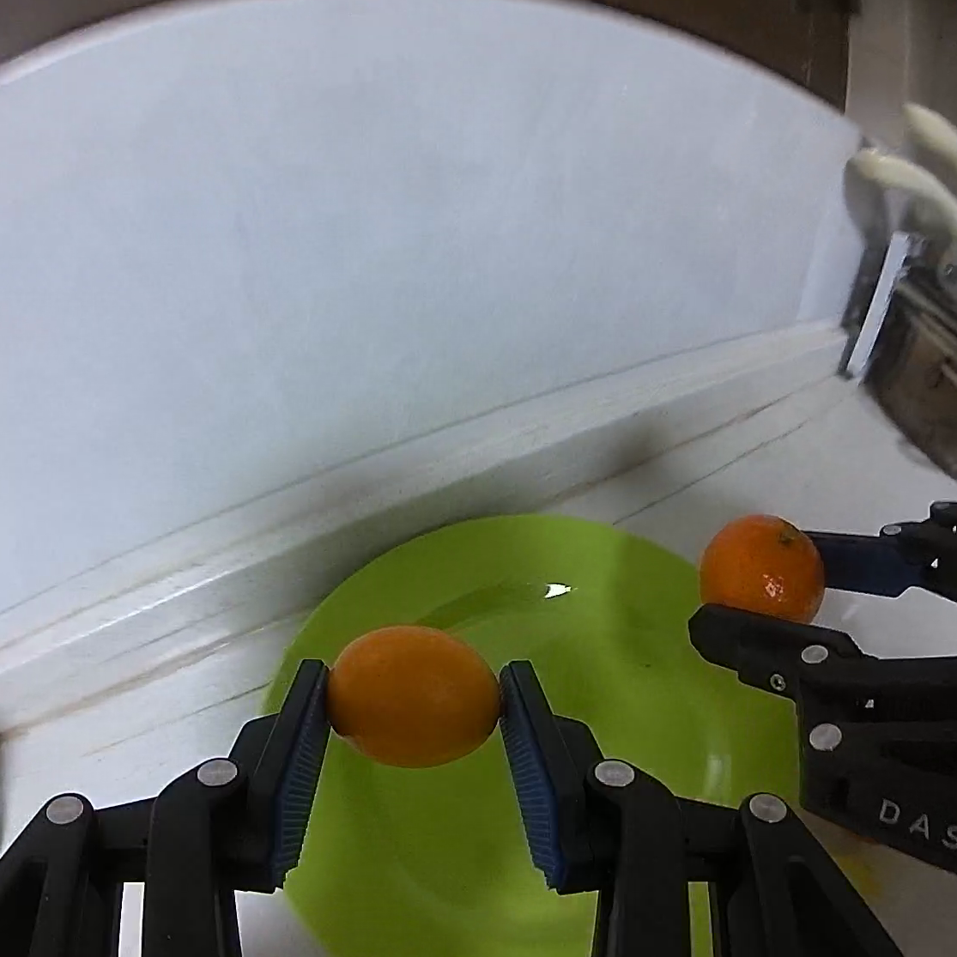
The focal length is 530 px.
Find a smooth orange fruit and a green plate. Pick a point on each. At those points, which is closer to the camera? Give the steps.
Smooth orange fruit: pixel (413, 695), depth ≈ 10.1 cm
Green plate: pixel (418, 881), depth ≈ 15.8 cm
Depths: 10.1 < 15.8
Closer to the camera: smooth orange fruit
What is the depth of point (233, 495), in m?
0.203
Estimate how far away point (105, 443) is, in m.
0.159
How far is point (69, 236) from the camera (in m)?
0.107
